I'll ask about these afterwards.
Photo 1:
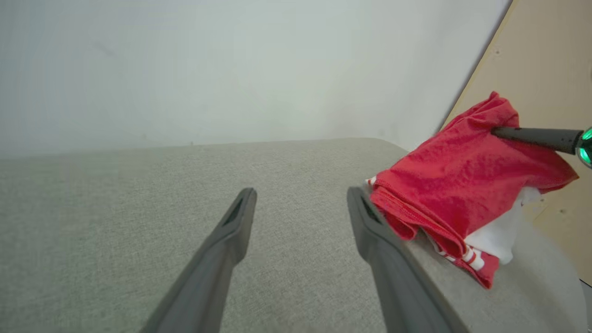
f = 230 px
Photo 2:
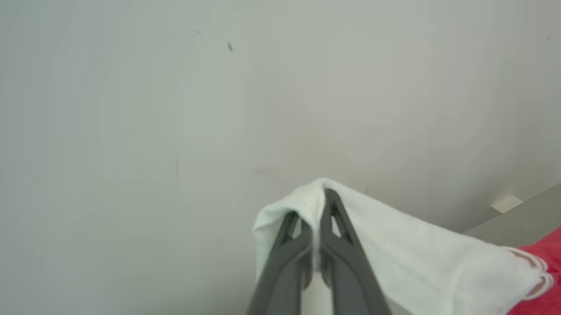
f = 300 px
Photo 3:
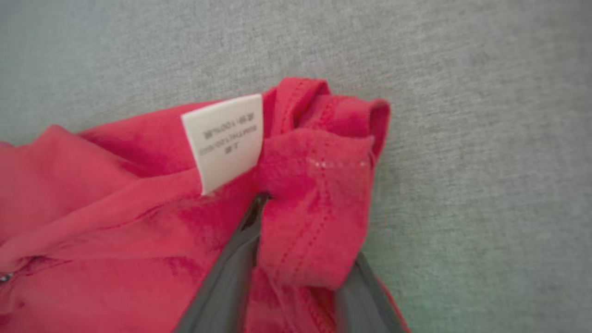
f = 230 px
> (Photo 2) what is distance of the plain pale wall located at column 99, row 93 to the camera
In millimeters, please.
287
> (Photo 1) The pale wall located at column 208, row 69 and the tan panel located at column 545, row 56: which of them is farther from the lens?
tan panel
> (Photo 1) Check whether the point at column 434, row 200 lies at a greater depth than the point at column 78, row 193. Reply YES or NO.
YES
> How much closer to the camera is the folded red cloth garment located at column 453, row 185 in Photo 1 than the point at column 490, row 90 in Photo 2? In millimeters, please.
140
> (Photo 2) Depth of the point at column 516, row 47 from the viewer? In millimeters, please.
370
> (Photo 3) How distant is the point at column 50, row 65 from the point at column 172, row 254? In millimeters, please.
170
